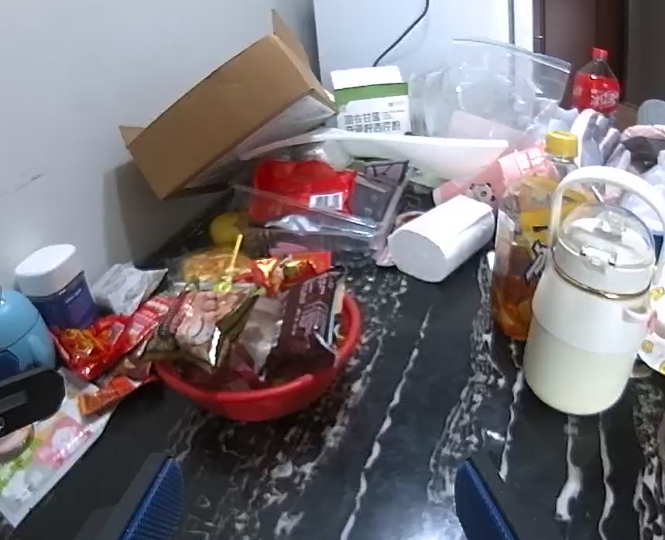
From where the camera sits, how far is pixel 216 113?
0.531 meters

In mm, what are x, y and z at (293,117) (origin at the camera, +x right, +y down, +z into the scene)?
(-48, -198, 591)

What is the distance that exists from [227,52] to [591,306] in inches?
31.74

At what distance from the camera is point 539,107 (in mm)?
631

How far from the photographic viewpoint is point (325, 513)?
0.971 ft

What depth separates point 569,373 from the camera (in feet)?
1.084

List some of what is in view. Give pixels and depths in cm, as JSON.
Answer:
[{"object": "red bowl", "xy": [252, 402], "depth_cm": 32.6}]

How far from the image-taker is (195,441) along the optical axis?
35.9cm

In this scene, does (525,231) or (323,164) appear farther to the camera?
(323,164)

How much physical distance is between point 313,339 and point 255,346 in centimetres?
7.0

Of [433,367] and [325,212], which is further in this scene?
[325,212]

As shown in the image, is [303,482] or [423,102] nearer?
[303,482]

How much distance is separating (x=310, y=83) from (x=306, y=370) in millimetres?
348

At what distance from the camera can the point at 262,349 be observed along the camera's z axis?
0.389 metres

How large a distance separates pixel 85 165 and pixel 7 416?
51.3 cm

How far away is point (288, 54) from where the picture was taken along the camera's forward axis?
51.8 centimetres

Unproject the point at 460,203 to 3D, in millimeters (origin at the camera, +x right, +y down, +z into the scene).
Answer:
(164, -89, 597)

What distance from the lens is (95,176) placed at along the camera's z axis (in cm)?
57.6
